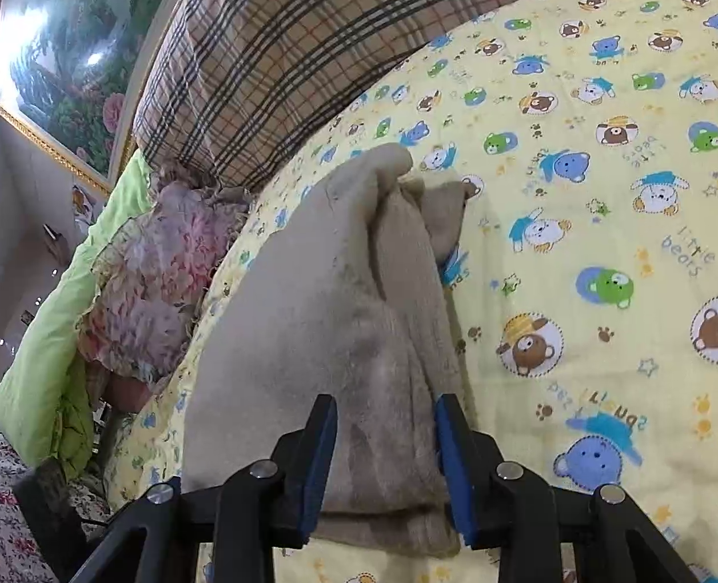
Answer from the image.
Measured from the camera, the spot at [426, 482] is 0.111 meters away.
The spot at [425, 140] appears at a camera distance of 0.287 meters.
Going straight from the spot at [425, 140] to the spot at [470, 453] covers 0.272 meters.
